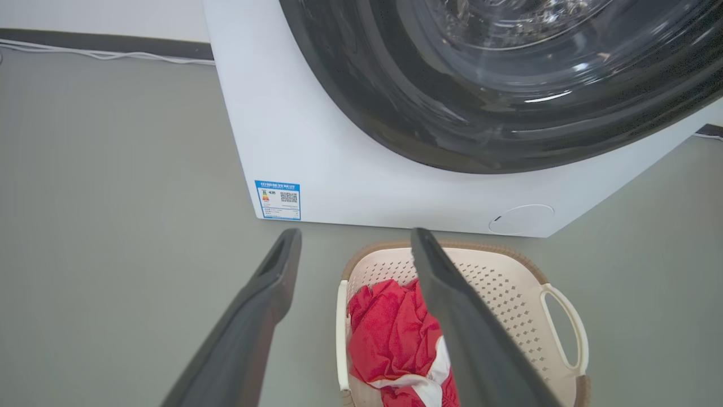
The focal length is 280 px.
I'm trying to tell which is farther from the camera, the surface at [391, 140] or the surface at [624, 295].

The surface at [624, 295]

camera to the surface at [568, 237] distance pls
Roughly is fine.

Around 60 cm

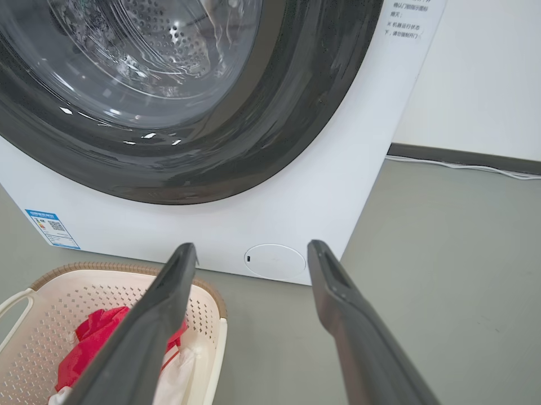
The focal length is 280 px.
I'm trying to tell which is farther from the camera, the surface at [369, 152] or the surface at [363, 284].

The surface at [363, 284]

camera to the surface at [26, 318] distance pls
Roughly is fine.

Around 34 cm

